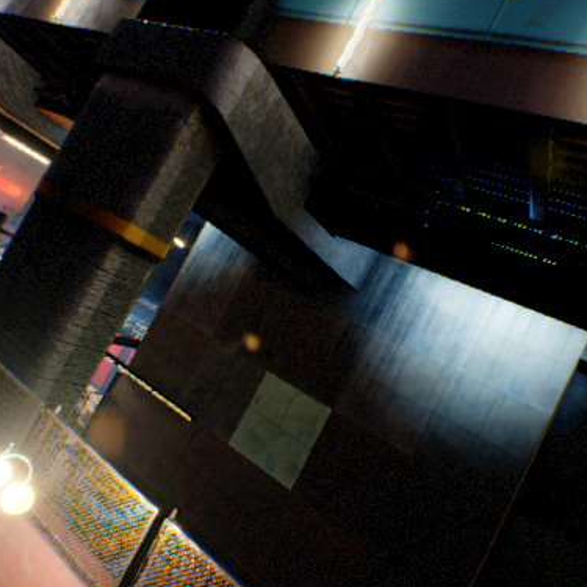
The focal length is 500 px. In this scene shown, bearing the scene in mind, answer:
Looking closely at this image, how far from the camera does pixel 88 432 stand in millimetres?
22401

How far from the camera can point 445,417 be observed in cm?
1514

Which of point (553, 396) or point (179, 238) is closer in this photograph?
point (553, 396)

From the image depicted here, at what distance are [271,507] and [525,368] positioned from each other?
939cm

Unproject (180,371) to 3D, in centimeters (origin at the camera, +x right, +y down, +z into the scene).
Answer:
(-450, 320, 2027)

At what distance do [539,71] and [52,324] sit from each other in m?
9.72

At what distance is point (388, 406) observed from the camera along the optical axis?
16027 mm

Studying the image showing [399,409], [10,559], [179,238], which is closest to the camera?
[10,559]

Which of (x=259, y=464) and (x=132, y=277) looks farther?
(x=259, y=464)

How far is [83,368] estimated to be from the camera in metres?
10.6

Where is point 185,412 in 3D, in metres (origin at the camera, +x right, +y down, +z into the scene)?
(-3.70, 4.14, 17.35)

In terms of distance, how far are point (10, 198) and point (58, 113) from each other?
37980 mm

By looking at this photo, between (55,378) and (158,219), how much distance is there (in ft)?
12.4

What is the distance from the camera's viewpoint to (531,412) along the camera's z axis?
1410 centimetres

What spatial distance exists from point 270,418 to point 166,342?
6002mm

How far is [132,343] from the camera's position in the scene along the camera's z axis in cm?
2321

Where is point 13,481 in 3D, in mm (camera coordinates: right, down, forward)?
(-3717, 2518, 6788)

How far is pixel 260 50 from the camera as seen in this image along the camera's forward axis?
10.7 metres

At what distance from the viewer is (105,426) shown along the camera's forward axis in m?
21.2

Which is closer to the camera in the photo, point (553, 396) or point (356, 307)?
point (553, 396)

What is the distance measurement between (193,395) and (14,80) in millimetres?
13853

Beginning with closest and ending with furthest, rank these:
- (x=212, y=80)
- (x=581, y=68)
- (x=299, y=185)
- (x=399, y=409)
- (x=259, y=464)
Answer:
(x=581, y=68) < (x=212, y=80) < (x=299, y=185) < (x=399, y=409) < (x=259, y=464)

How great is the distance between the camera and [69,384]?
10473 mm
